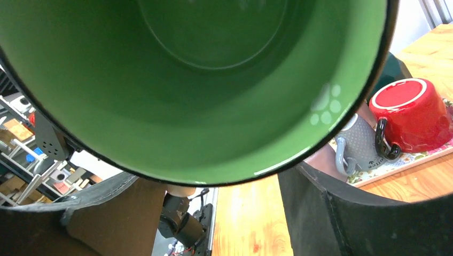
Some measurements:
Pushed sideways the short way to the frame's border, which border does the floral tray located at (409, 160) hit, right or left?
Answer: Right
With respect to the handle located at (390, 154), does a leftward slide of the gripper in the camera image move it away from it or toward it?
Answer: Away from it
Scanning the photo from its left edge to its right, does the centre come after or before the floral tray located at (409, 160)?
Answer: Before
